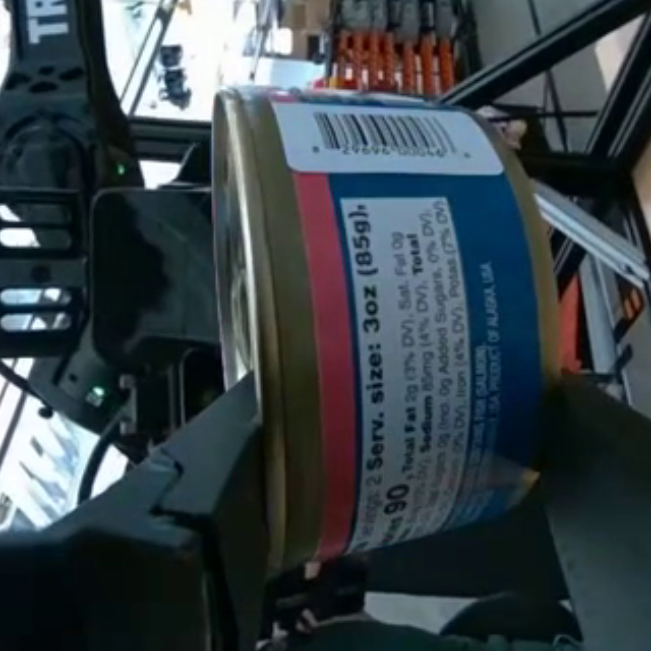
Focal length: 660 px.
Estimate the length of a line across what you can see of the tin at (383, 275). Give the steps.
Physical span ~ 6.9 cm
Edge pixels: (361, 96), (416, 536)
Apparent span = sqrt((416 - 361)**2 + (536 - 96)**2) = 443 px
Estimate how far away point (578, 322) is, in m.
2.491
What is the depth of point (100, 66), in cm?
33.9
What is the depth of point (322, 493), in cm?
8.9
